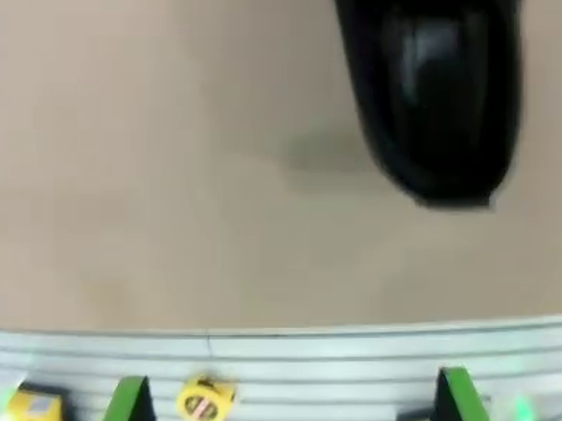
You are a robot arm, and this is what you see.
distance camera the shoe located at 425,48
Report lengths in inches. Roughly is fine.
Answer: Relative to the camera, the shoe located at 425,48 sits at a depth of 7 inches.
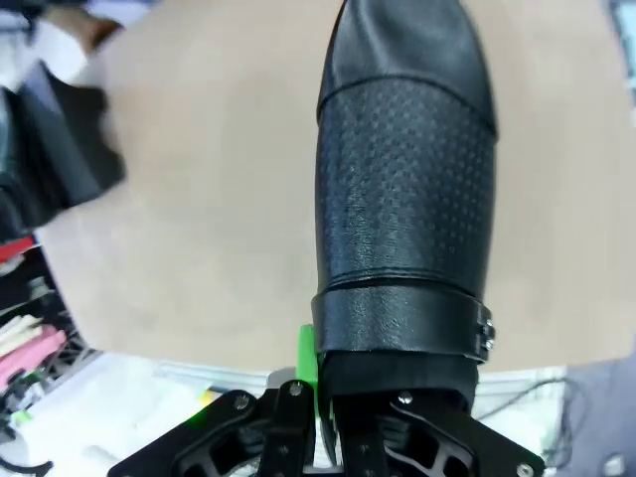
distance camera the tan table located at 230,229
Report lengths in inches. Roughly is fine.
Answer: Relative to the camera, the tan table located at 230,229 sits at a depth of 19 inches.
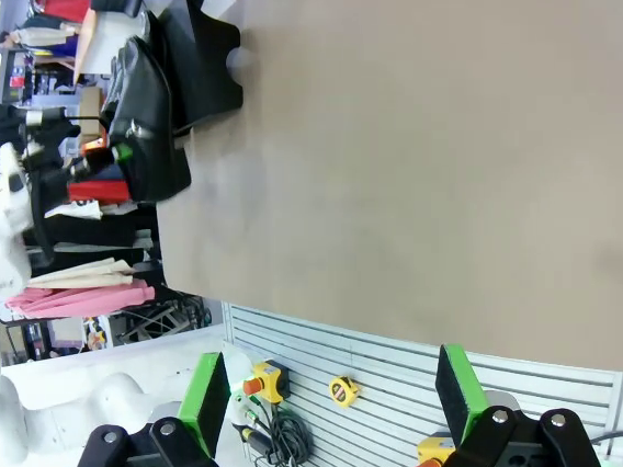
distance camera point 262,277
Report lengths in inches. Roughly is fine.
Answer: Relative to the camera, point 262,277 sits at a depth of 27 inches.
